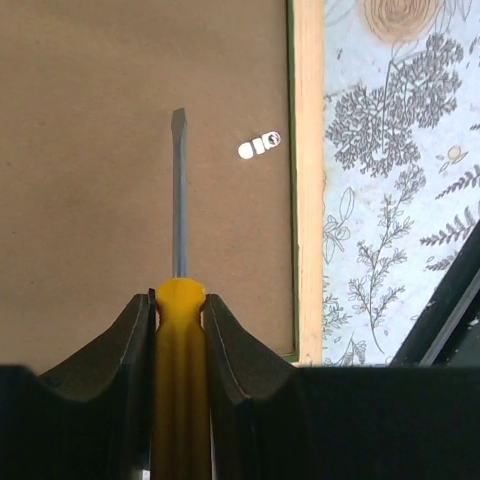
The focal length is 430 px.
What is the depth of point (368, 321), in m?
0.291
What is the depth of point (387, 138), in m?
0.248
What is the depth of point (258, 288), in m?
0.267
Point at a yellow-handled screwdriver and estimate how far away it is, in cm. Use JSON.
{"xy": [180, 444], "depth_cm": 9.9}
